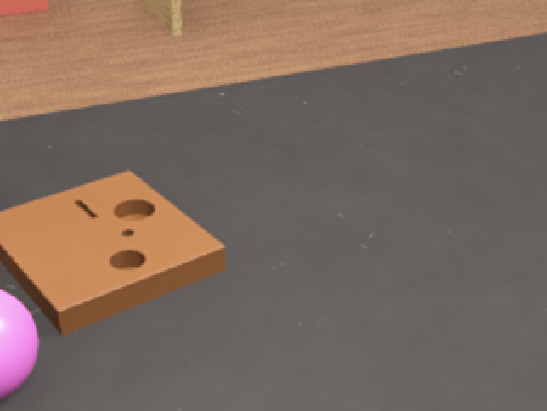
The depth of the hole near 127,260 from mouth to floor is 1 centimeter.
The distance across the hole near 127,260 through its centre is 2 centimeters.
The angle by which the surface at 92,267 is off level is 0°.
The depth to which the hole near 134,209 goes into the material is 1 centimeter.
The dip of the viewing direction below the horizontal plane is 31°.
